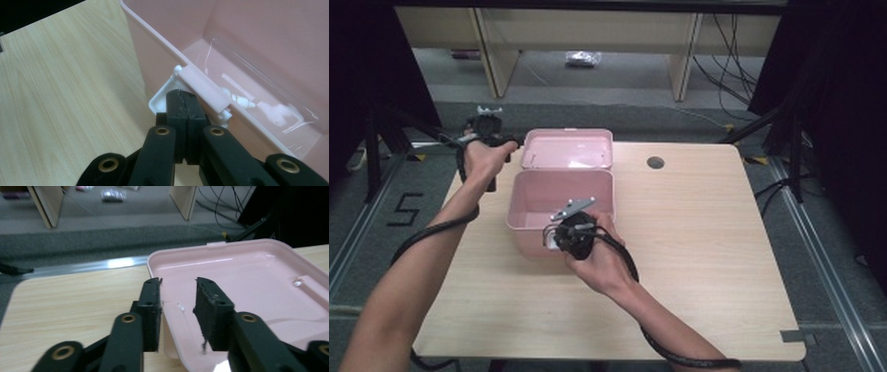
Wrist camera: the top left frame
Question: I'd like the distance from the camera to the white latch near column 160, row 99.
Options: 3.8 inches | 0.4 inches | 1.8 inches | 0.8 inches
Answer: 3.8 inches

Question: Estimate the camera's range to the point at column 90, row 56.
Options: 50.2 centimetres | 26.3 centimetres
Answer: 26.3 centimetres

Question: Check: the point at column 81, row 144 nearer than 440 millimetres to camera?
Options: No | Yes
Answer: Yes

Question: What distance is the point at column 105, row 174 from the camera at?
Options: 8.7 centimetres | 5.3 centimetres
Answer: 5.3 centimetres

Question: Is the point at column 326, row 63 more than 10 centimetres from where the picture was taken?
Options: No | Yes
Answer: Yes

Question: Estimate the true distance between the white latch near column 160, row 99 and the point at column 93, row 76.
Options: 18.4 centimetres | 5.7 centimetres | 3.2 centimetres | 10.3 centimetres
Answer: 18.4 centimetres

